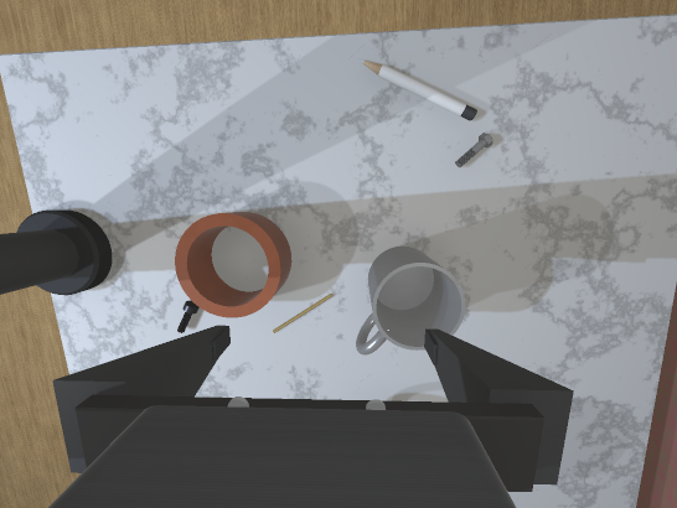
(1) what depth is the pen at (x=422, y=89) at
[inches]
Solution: 10.9
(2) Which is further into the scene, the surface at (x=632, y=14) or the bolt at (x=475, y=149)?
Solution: surface at (x=632, y=14)
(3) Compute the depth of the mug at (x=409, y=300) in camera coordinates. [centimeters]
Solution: 31.7
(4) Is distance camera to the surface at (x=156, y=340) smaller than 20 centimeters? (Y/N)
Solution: N.
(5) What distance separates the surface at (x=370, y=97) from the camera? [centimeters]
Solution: 29.0
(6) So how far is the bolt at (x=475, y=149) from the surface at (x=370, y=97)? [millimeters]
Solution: 112
